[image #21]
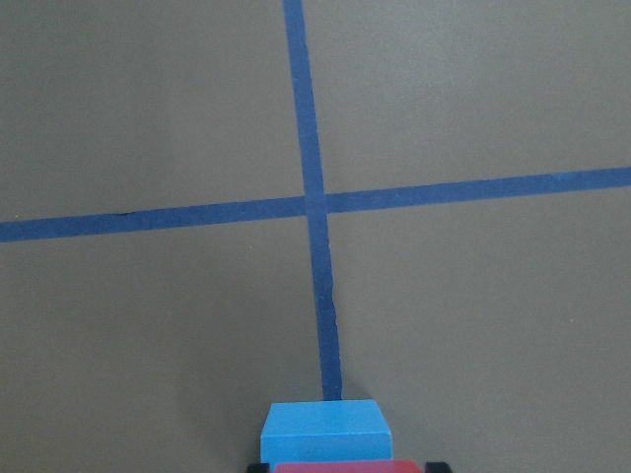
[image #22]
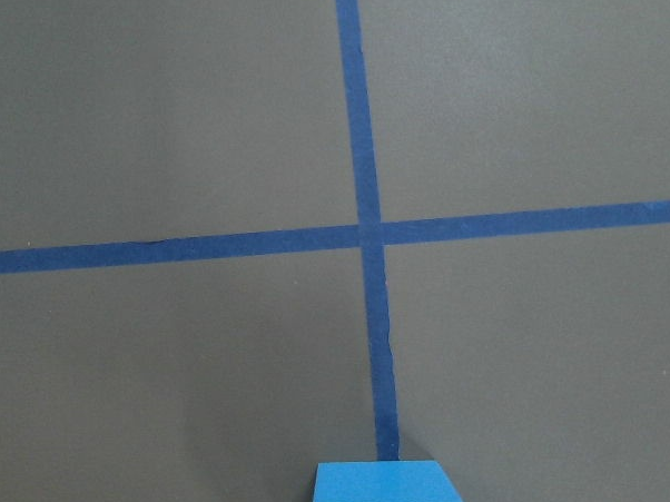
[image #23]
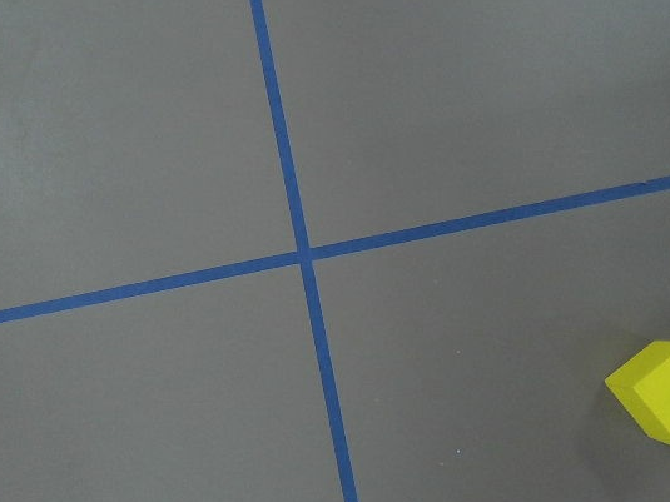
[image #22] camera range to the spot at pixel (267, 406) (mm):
217
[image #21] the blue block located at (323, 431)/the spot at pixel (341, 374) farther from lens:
spot at pixel (341, 374)
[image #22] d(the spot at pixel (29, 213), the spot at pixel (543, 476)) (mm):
246
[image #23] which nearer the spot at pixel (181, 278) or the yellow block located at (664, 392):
yellow block located at (664, 392)
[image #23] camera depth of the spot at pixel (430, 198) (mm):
457
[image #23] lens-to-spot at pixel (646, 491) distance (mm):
426
